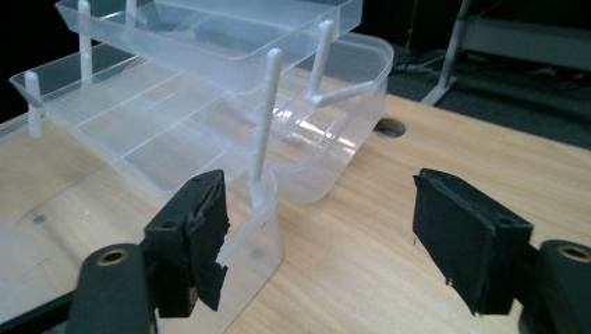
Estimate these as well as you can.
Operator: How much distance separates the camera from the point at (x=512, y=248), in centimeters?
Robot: 6.5 cm
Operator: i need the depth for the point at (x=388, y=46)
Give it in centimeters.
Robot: 32.3 cm
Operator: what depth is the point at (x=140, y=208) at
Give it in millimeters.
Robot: 369 mm
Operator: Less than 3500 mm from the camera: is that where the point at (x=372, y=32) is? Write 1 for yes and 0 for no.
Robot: 1
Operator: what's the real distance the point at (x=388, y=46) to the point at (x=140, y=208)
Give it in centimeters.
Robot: 34.3 cm
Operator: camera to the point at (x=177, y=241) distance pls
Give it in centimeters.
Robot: 6.6 cm
